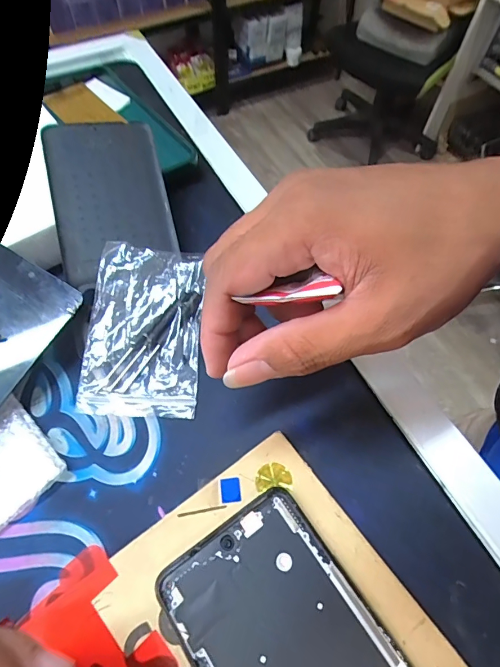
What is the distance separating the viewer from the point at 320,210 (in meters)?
0.144

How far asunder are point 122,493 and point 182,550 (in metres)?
0.044

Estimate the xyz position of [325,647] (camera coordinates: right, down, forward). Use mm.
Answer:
(33, 137, 175)

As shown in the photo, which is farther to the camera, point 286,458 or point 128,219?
point 128,219

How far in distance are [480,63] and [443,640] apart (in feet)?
6.645

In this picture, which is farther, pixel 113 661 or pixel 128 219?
pixel 128 219

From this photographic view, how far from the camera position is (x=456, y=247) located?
0.143 metres

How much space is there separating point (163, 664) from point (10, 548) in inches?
3.64

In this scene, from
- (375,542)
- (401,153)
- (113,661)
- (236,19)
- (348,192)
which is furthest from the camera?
(401,153)

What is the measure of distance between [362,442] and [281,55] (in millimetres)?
1911

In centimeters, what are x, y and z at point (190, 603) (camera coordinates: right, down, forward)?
(-2.7, 12.1, 17.9)

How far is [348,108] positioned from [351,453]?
2.165 meters

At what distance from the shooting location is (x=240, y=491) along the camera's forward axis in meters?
0.211

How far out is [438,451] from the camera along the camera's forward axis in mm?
230

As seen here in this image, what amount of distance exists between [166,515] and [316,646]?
8.9 centimetres

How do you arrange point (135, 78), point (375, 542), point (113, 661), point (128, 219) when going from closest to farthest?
point (113, 661)
point (375, 542)
point (128, 219)
point (135, 78)

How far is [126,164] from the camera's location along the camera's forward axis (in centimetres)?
27.6

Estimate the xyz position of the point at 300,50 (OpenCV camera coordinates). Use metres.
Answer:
(0.210, -1.180, 1.664)

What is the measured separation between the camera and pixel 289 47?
1.653 meters

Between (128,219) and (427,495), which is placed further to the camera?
(128,219)

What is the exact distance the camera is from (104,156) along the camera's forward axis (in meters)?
0.274

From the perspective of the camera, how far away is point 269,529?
7.65 inches

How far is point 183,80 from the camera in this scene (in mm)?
1651
